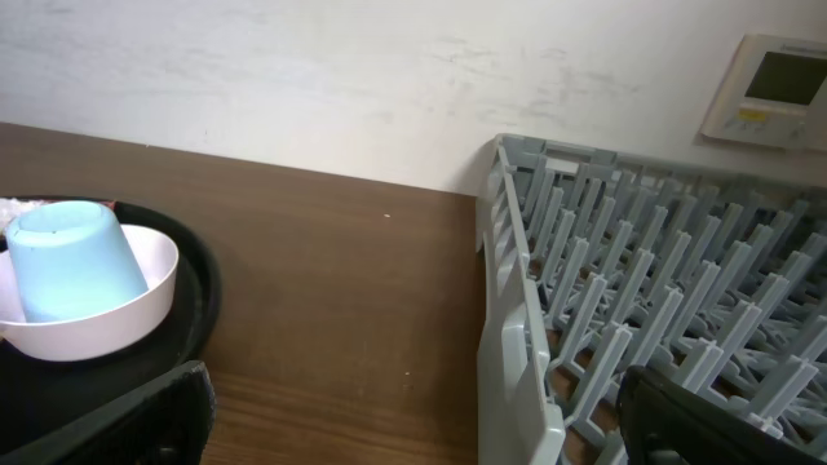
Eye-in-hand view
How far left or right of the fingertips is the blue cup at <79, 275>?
About 0.207 meters left.
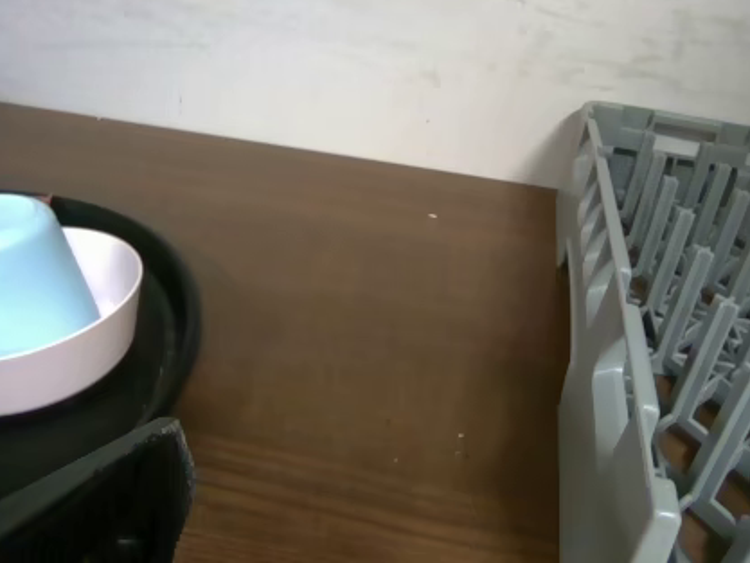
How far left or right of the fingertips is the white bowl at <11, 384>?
About 0.206 meters left.
